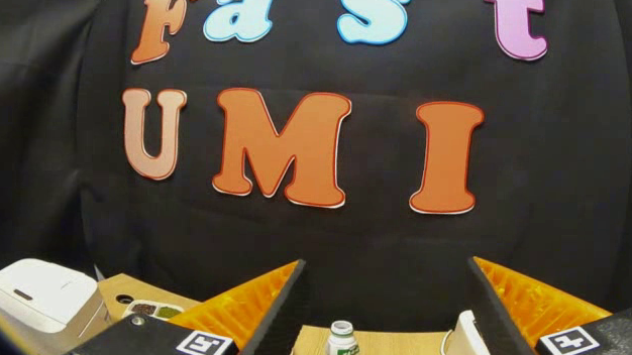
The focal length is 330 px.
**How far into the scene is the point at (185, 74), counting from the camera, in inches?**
Approximately 33.4in.

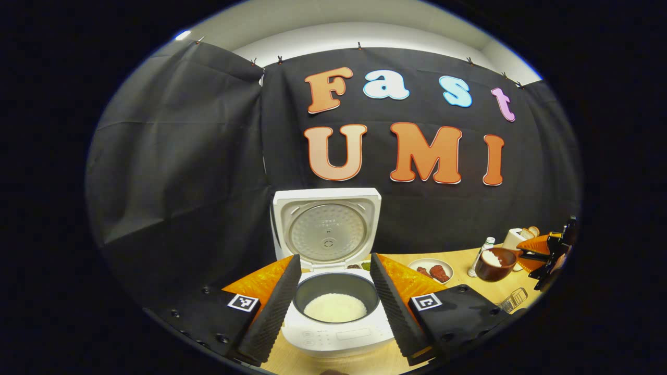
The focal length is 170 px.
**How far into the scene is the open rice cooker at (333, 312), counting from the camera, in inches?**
Approximately 14.0in.

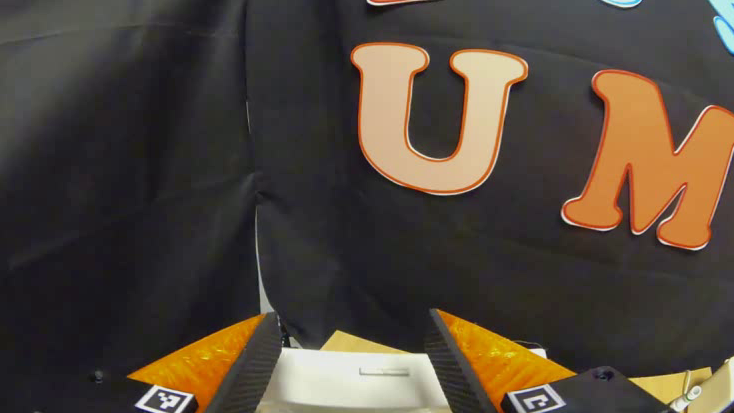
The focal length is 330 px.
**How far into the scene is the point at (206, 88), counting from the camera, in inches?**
Approximately 24.2in.

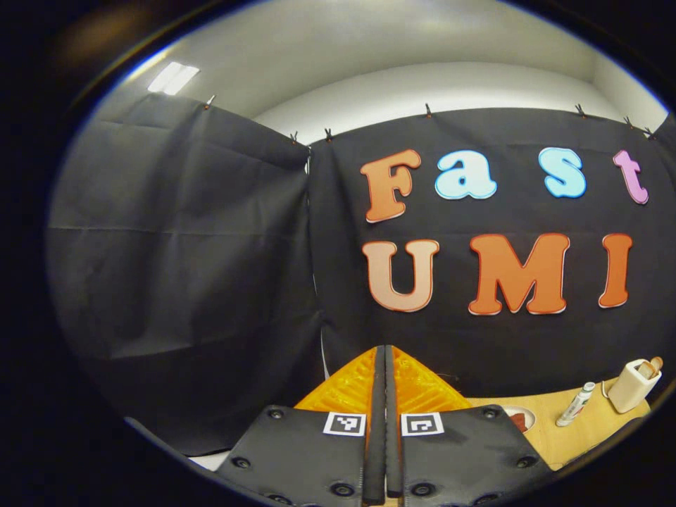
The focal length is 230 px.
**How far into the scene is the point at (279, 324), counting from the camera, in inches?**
Approximately 36.6in.

